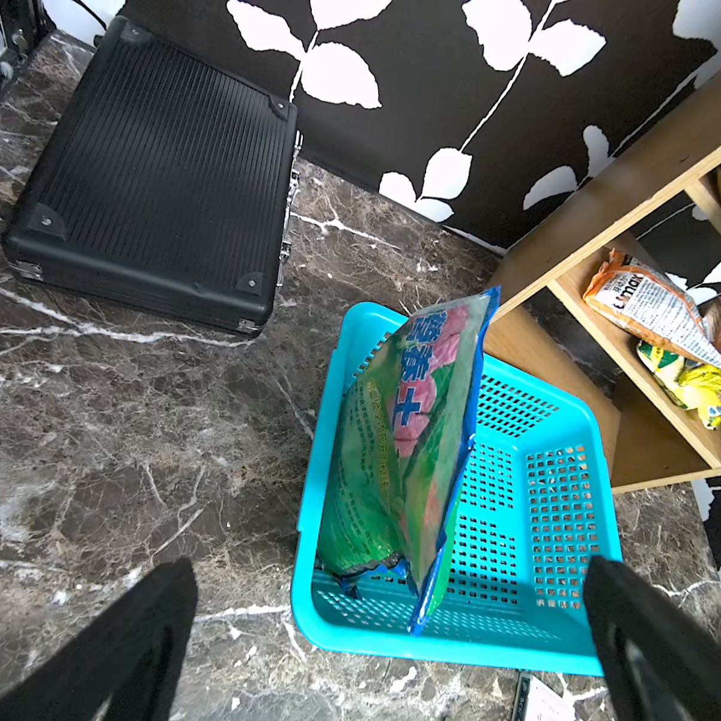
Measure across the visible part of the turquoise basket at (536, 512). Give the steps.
Physical size ≈ 25.8 cm
Opposite edges: (440, 661), (489, 357)
Apparent size = sqrt((489 - 440)^2 + (661 - 357)^2) = 308 px
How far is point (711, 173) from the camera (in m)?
0.350
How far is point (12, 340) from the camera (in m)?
0.318
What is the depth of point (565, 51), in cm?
47.4
